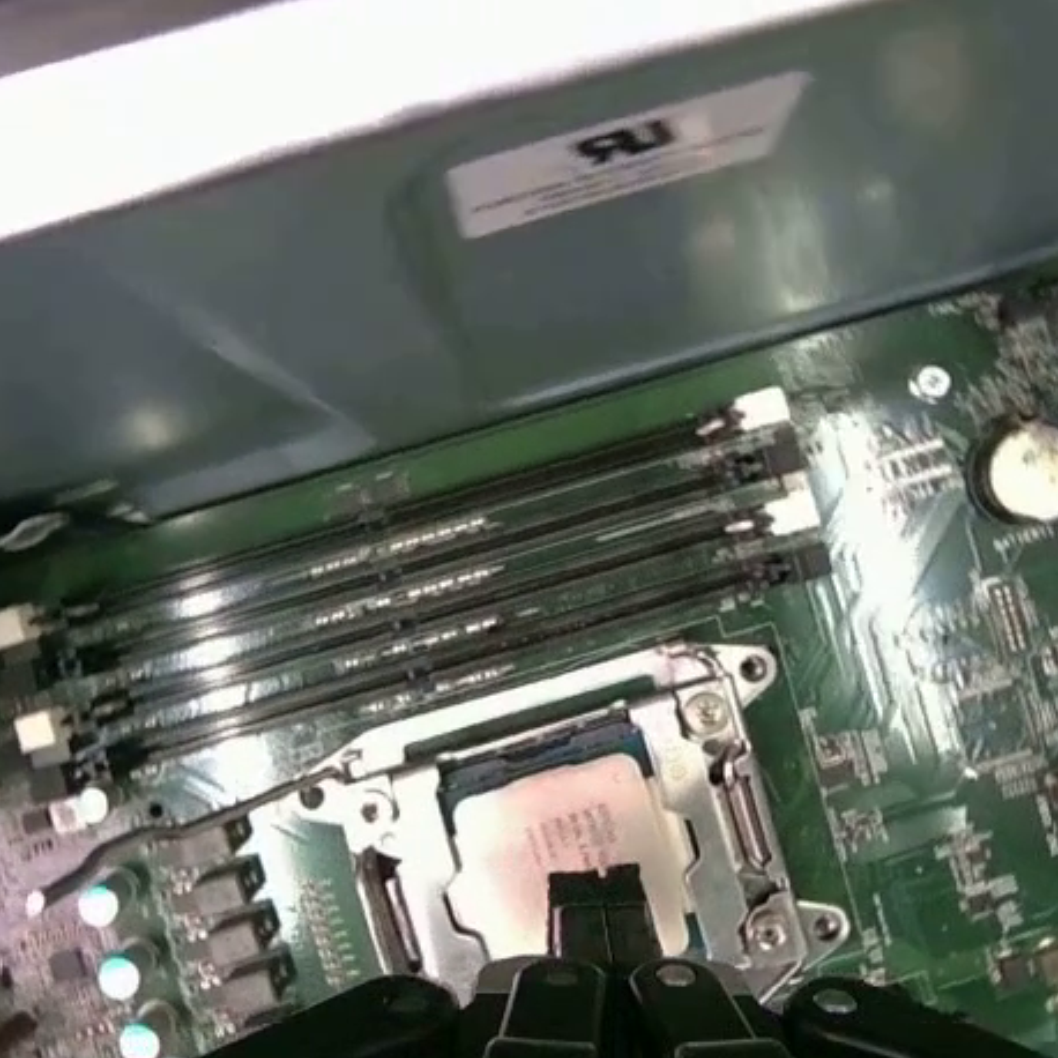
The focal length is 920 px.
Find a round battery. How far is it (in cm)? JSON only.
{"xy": [1029, 467], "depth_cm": 18.4}
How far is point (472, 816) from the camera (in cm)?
18.0
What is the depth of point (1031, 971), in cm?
19.0
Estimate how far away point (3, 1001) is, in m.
0.187
